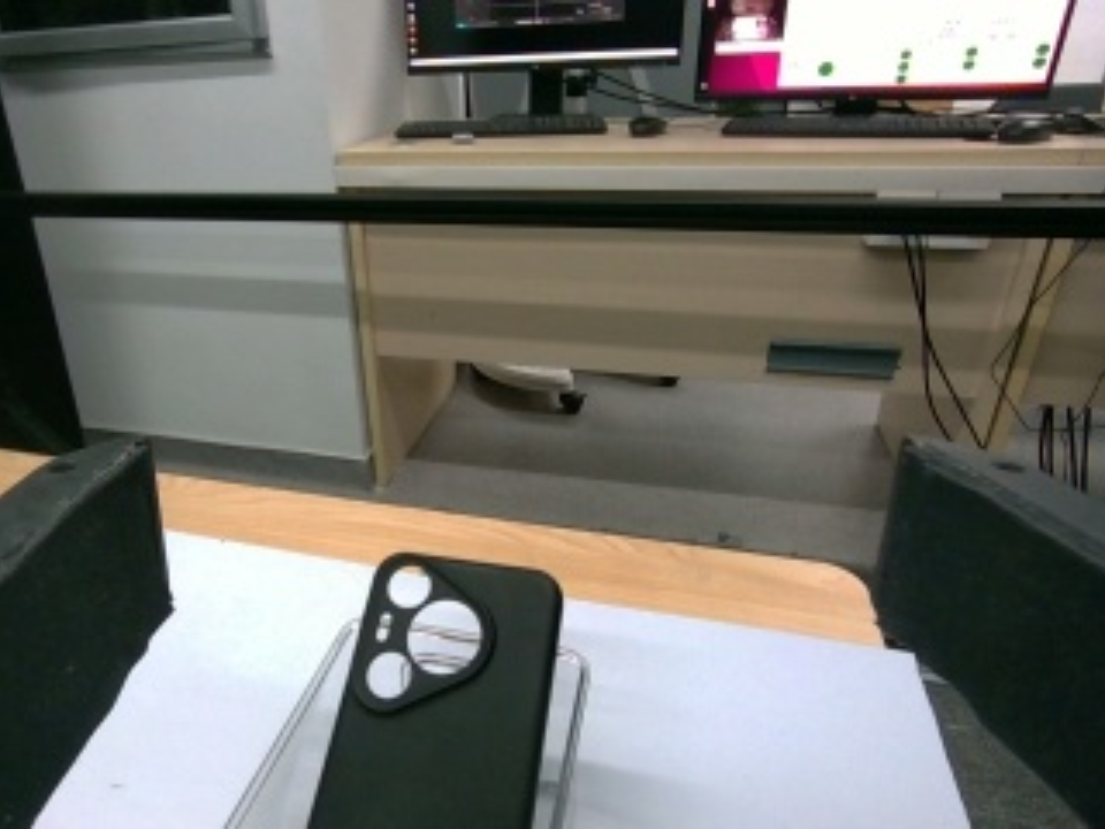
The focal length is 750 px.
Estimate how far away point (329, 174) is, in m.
1.423
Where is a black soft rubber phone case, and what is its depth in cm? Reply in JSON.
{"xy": [433, 758], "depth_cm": 26.4}
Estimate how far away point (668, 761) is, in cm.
32.5
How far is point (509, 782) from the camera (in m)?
0.256
